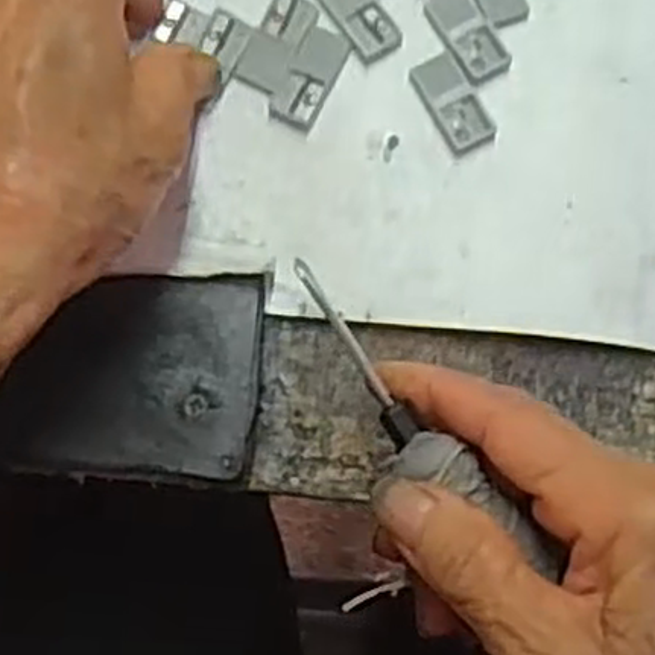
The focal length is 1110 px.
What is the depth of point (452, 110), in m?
0.313
